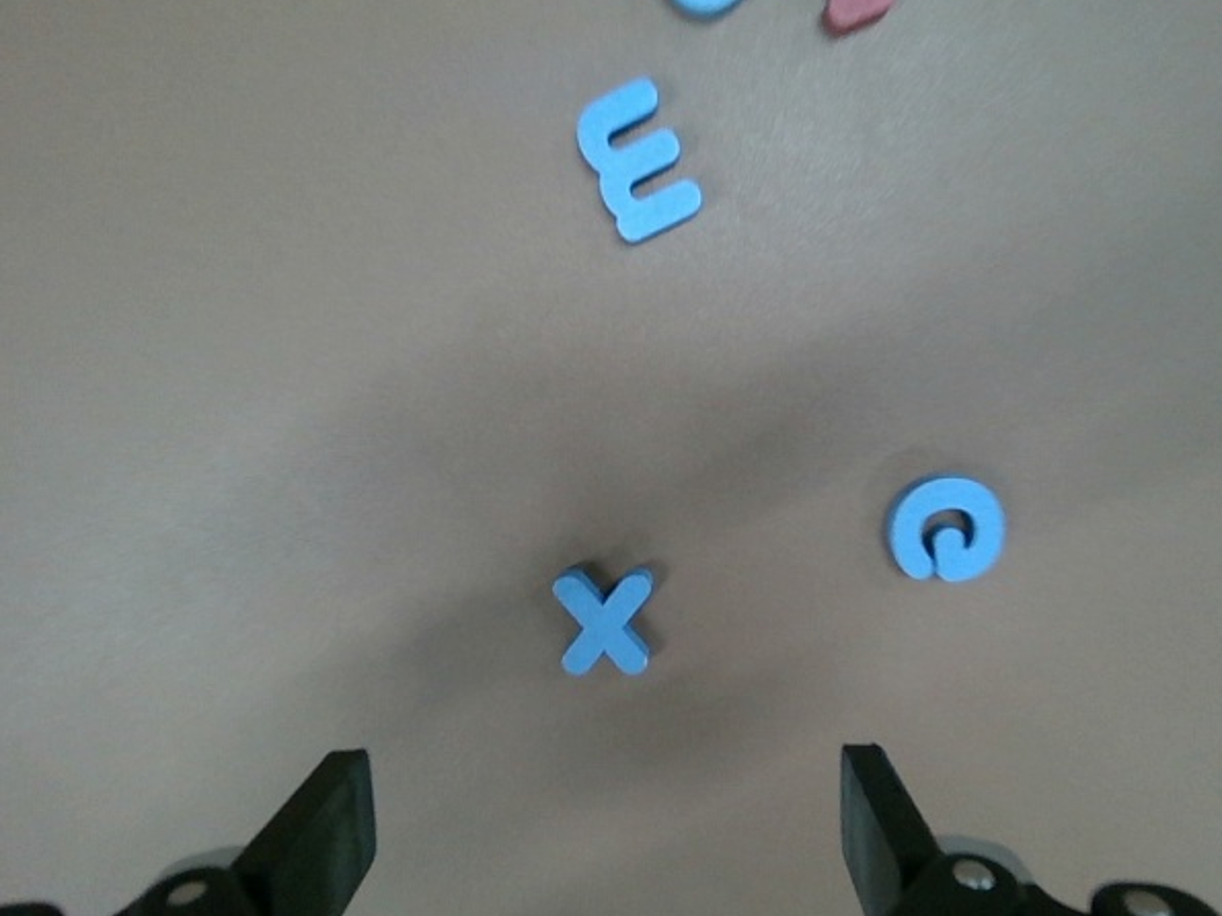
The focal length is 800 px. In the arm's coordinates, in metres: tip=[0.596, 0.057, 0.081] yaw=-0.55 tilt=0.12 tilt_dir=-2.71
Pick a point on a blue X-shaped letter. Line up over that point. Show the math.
Blue X-shaped letter: pixel (608, 635)
Going straight down, the gripper lands at: (639, 616)
Error right in the image ≈ -0.009 m
Error up in the image ≈ -0.007 m
Image right, in the arm's axes = (cos(yaw), sin(yaw)) = (cos(-0.55), sin(-0.55)) = (0.853, -0.523)
Image up, in the arm's axes = (-sin(yaw), cos(yaw)) = (0.523, 0.853)
Move = error right · image right + error up · image up = -0.009 · (0.853, -0.523) + (-0.007) · (0.523, 0.853) = (-0.011, -0.001) m
Target = tip + move = (0.596, 0.057) + (-0.011, -0.001) = (0.585, 0.056) m
Length of the move = √((-0.011)² + (-0.001)²) = 0.011 m
Lined up before moving (within 0.02 m)? 0.011 < 0.02, so yes
